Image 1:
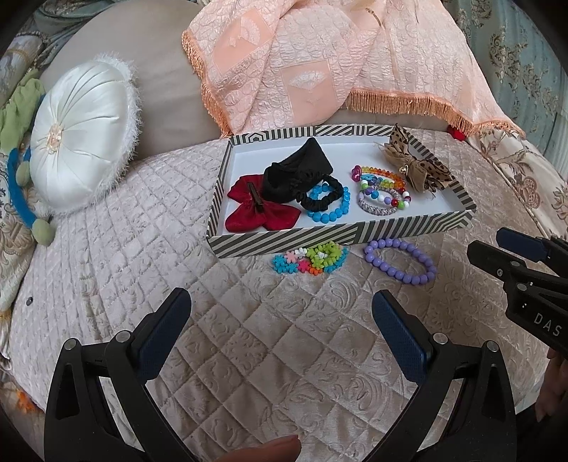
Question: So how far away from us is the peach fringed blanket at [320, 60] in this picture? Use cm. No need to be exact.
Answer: ~33 centimeters

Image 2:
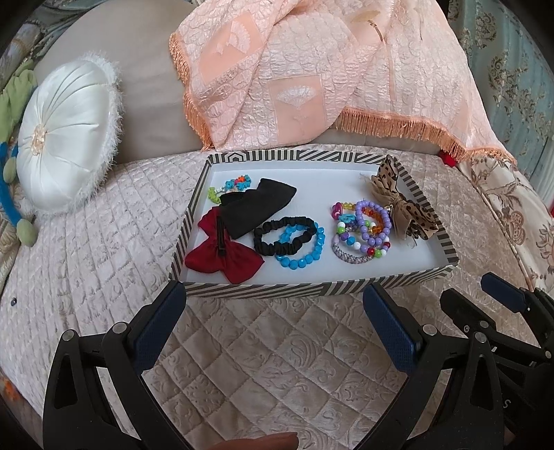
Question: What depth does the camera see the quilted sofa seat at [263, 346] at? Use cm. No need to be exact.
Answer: ~17 centimeters

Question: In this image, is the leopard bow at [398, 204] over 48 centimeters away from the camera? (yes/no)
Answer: no

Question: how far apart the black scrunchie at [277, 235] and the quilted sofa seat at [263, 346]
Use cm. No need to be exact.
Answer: ~13 centimeters

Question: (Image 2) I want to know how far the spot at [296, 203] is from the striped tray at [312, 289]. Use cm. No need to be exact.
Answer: ~14 centimeters

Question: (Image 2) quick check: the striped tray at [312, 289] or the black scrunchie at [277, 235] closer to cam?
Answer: the striped tray

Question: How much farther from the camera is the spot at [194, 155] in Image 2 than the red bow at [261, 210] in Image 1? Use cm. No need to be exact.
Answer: 17 centimeters

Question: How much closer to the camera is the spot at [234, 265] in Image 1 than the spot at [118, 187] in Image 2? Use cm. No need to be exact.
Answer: 12 centimeters

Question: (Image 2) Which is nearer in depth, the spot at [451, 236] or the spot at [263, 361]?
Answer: the spot at [263, 361]

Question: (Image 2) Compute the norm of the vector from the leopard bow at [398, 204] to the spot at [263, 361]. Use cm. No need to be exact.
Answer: ~25 centimeters

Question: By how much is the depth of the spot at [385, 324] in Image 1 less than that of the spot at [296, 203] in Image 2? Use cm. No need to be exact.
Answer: 20 centimeters

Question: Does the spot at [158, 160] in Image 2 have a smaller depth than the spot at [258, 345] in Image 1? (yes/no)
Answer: no

